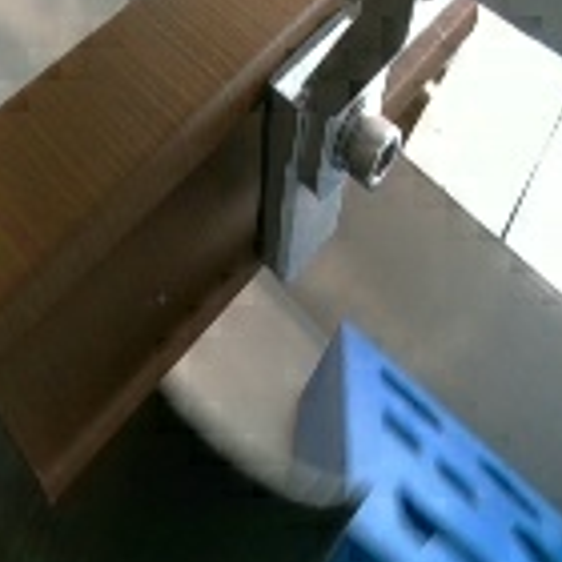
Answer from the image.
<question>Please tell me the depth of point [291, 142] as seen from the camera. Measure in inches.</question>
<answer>4.6</answer>
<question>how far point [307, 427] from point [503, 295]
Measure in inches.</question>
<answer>10.8</answer>
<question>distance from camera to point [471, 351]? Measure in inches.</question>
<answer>22.1</answer>
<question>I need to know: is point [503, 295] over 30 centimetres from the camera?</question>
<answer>yes</answer>
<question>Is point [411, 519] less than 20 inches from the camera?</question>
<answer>yes</answer>
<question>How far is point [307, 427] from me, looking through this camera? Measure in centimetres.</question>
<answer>35.9</answer>
